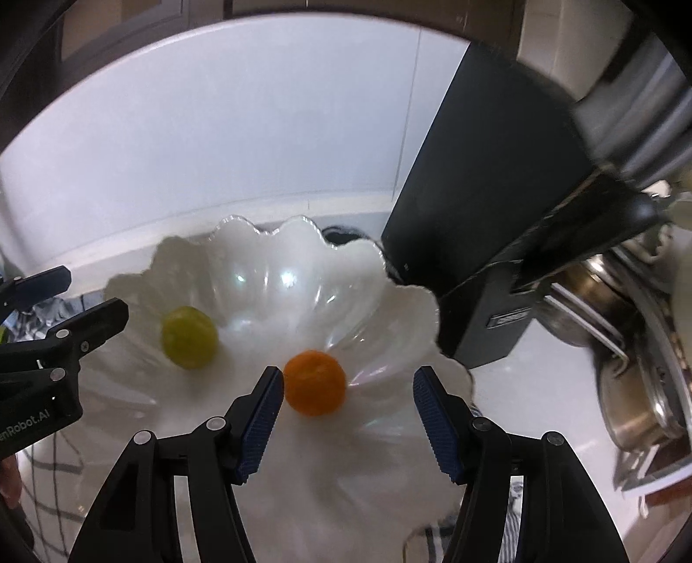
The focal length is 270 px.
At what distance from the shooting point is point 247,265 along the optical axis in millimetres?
223

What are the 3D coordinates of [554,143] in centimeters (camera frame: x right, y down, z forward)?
(8.1, -5.6, 7.1)

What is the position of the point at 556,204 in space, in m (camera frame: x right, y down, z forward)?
(0.082, -0.032, 0.079)

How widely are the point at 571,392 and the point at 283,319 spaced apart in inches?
11.95

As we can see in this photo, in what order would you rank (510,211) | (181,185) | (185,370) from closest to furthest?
1. (510,211)
2. (185,370)
3. (181,185)

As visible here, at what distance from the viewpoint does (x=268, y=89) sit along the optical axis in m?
0.18

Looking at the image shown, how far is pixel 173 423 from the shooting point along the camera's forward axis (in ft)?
0.51

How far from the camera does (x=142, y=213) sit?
0.23 m

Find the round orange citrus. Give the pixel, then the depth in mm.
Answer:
(315, 382), 160 mm

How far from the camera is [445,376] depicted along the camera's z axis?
0.14 meters

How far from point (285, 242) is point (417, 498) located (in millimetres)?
208

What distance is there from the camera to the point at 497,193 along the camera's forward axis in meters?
0.11

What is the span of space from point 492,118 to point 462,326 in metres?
0.13

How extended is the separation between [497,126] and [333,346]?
187 millimetres

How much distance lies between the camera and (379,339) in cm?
19.1

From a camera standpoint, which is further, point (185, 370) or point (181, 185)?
point (181, 185)

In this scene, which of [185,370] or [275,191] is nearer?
[185,370]

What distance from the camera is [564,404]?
0.601 ft
